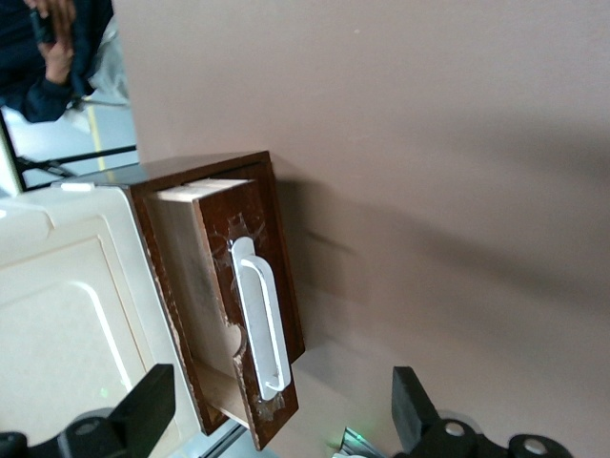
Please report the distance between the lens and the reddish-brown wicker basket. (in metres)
I'd need a view that shows the reddish-brown wicker basket, and this one doesn't.
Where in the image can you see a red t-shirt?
I can't see the red t-shirt here.
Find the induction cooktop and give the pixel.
I can't tell, because I don't see any induction cooktop.
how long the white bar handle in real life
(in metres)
Approximately 0.187 meters.
